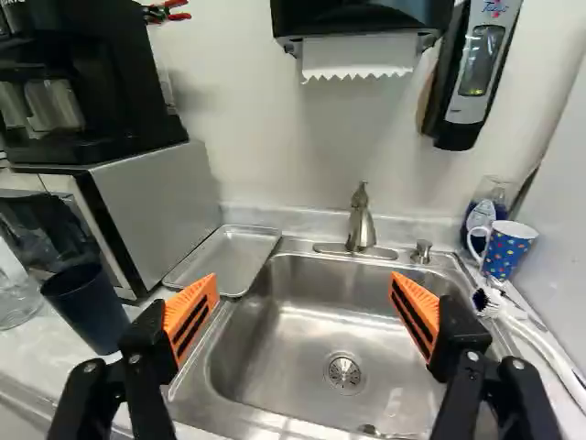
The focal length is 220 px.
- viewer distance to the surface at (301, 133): 655 mm.
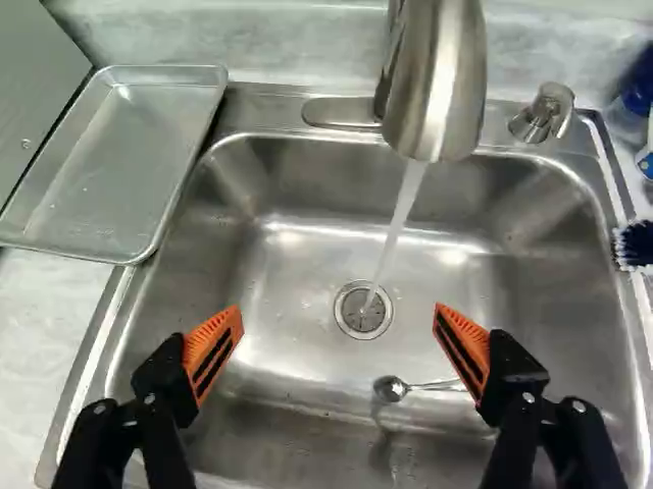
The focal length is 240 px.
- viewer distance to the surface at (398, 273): 485 mm.
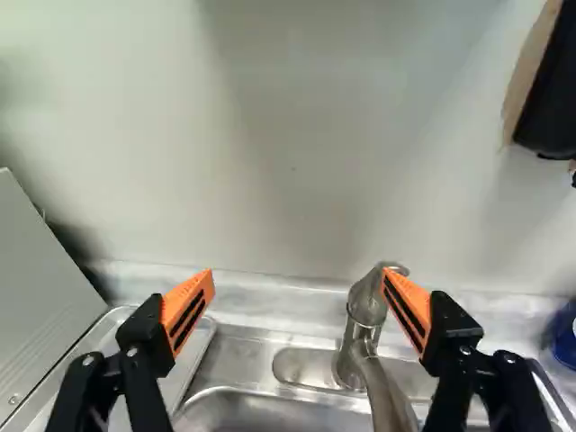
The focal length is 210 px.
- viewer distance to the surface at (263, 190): 311 mm.
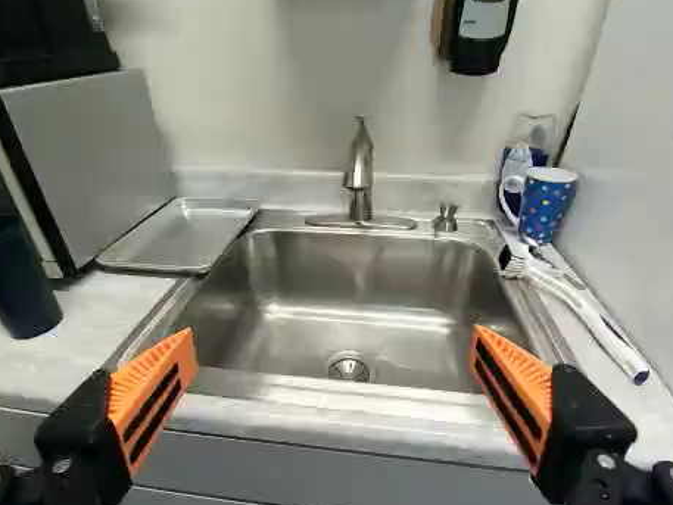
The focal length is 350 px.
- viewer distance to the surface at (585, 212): 643 mm.
